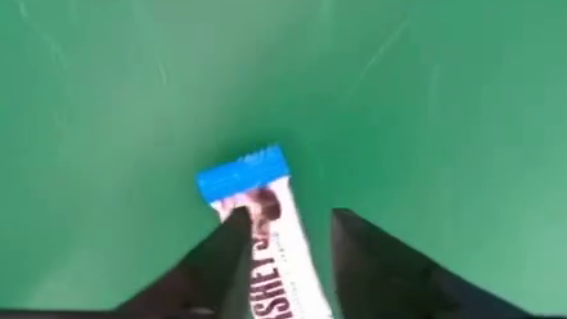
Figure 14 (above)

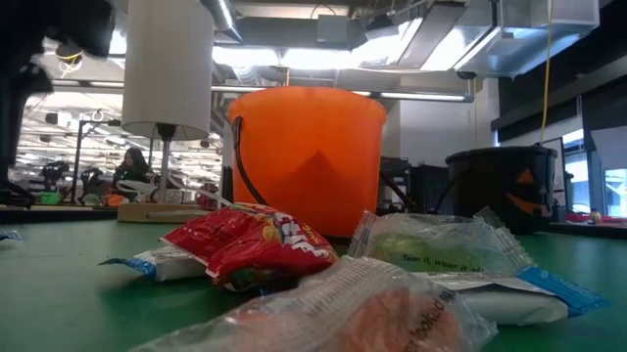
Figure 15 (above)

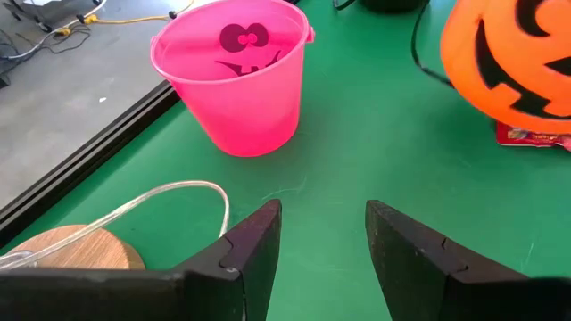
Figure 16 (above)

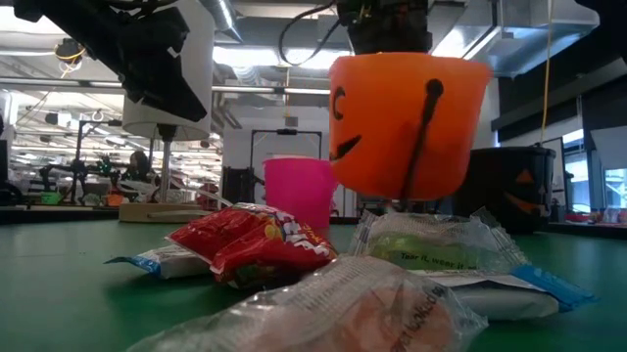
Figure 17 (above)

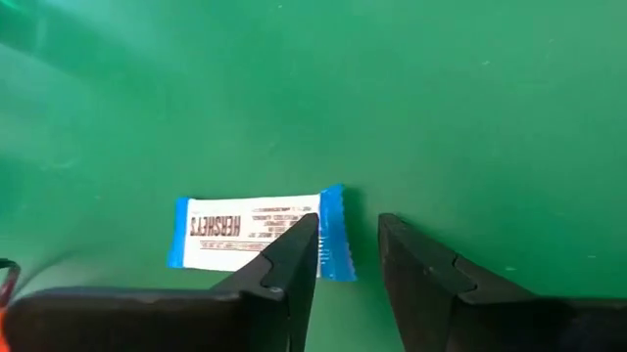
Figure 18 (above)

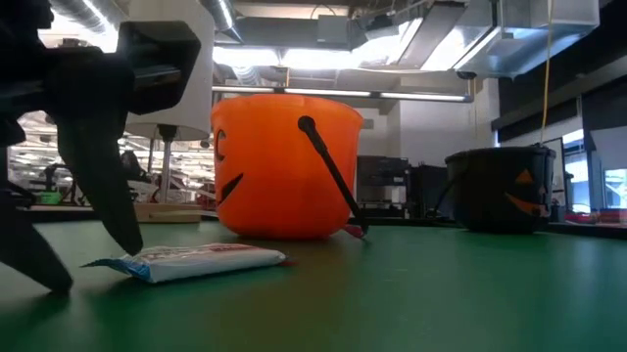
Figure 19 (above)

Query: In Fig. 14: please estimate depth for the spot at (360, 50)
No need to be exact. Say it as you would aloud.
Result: sixteen centimetres
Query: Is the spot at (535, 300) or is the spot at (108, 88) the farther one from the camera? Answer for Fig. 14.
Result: the spot at (535, 300)
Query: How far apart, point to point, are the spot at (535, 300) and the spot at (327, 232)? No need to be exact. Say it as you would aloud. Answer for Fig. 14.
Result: nine centimetres
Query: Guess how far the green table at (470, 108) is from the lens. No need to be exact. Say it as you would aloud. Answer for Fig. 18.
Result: ten centimetres
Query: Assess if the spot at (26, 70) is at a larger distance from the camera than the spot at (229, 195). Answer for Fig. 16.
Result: yep
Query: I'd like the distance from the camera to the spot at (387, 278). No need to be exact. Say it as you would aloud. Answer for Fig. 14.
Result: seven centimetres
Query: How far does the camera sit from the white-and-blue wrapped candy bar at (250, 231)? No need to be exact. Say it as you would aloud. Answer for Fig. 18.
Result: thirteen centimetres
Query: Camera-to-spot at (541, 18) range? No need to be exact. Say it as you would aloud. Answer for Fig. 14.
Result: seventeen centimetres
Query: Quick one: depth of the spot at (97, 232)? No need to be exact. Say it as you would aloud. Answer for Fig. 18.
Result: nineteen centimetres
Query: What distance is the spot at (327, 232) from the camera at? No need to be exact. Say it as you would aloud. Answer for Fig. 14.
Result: seventeen centimetres
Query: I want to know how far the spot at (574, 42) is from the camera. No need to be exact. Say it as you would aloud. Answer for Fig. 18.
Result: nine centimetres
